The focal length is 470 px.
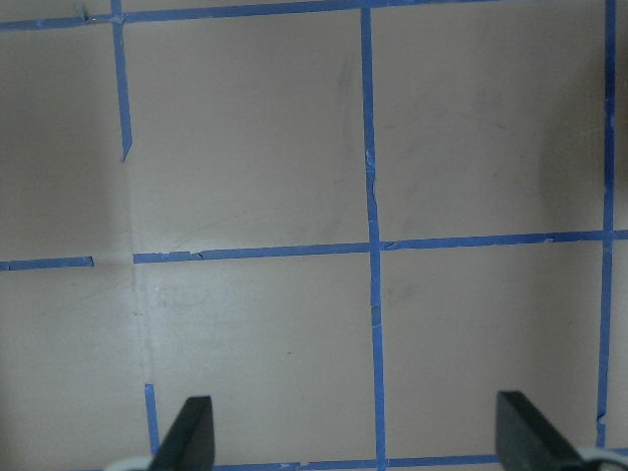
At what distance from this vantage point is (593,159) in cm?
46.1

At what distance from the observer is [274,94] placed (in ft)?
1.51

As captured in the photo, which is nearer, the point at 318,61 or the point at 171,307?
the point at 318,61

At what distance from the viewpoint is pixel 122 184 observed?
47.5cm

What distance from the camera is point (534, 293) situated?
1.572ft

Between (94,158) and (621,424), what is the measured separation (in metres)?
0.62

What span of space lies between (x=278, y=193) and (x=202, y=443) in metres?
0.35

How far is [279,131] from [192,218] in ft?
0.41

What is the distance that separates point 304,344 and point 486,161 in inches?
10.34

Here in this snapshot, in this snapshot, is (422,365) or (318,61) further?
(422,365)

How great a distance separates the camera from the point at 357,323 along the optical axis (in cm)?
48.7

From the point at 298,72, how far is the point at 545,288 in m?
0.33

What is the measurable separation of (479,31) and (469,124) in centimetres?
8.8

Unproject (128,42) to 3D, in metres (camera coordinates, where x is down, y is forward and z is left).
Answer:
(-0.189, 0.457, 0.181)

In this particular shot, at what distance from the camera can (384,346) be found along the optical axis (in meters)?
0.49

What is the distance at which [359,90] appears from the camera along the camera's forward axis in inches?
18.03

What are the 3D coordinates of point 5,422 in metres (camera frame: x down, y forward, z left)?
(0.206, 0.511, 0.339)

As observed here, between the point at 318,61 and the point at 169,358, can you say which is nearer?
the point at 318,61

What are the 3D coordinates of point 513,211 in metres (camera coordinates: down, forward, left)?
(-0.024, 0.469, -0.201)

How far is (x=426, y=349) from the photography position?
0.49 metres

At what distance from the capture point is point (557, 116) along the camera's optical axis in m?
0.46
